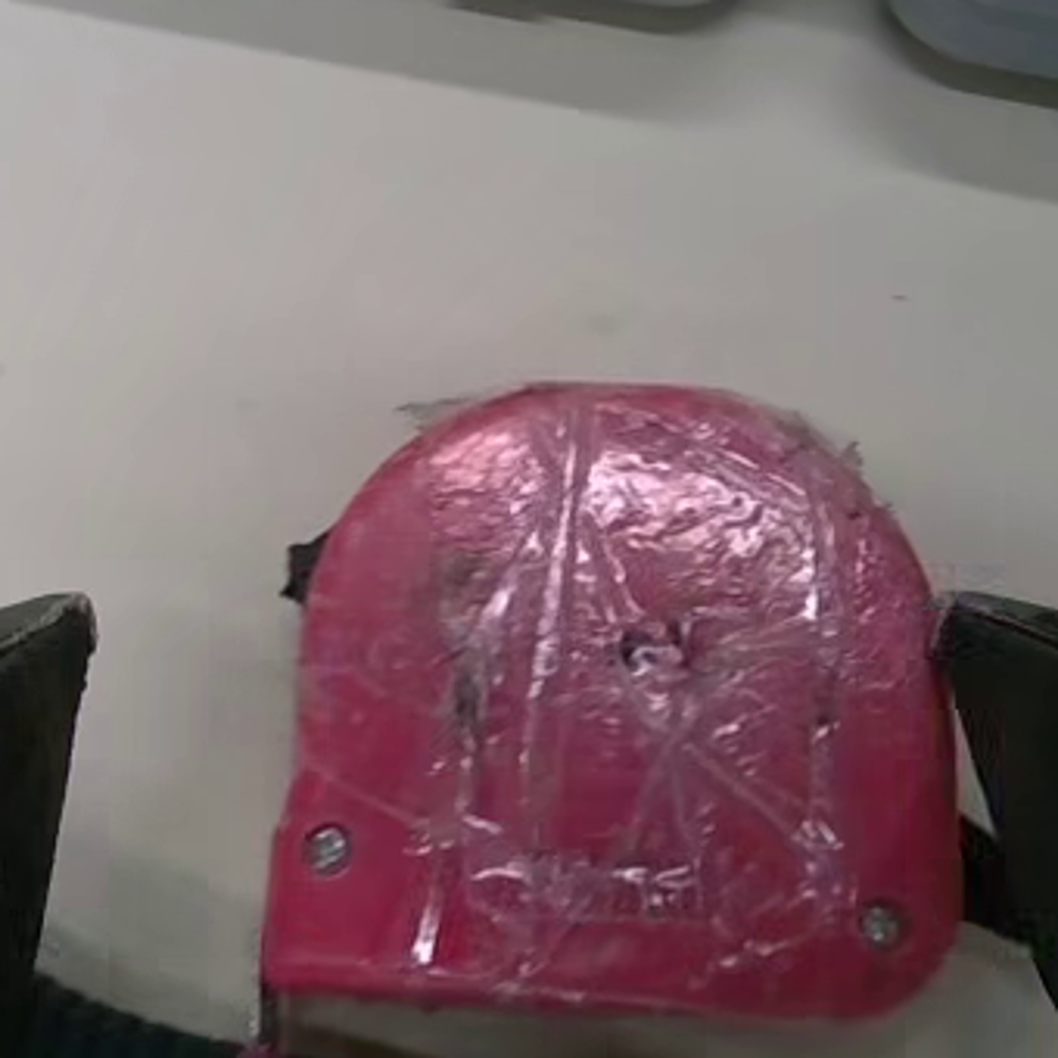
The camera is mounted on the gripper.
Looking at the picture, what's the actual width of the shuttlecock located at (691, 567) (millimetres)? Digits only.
Not in the image
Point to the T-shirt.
No T-shirt visible
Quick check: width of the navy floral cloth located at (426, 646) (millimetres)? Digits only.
Not in the image
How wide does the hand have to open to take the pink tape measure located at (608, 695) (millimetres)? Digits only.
53
